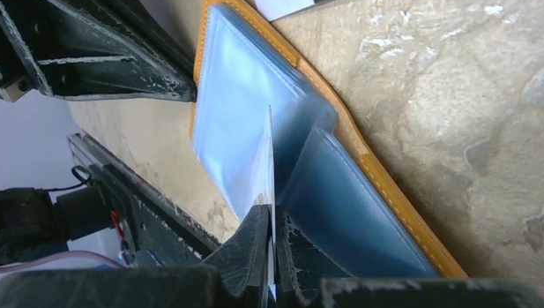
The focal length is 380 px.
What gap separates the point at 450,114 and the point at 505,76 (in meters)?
0.016

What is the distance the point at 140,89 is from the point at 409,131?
149mm

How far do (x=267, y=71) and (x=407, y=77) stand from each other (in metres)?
0.051

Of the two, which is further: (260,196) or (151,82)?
(151,82)

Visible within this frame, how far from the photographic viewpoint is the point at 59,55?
19.8 centimetres

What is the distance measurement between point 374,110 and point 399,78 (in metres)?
0.014

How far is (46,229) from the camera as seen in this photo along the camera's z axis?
45.7cm

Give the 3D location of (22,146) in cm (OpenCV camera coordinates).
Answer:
(-46.0, -1.3, 70.6)

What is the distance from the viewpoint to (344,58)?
12.1 cm

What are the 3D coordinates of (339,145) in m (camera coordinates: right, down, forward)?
(0.021, -0.003, 0.122)

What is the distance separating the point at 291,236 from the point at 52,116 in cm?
75.5

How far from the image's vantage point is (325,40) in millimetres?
125

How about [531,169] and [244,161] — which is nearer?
[531,169]

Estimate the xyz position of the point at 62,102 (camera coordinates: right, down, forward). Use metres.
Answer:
(-0.401, -0.098, 0.732)

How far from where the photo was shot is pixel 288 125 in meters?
0.134

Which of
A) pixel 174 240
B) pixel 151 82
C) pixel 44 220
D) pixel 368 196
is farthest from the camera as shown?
pixel 44 220

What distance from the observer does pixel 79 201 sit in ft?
1.623

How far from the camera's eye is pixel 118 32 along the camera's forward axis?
183 mm

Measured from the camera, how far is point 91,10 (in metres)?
0.177

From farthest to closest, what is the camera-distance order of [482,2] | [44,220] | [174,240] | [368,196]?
[44,220], [174,240], [368,196], [482,2]

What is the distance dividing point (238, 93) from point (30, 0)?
118 millimetres

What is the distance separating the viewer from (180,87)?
0.196 metres

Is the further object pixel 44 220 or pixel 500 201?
pixel 44 220
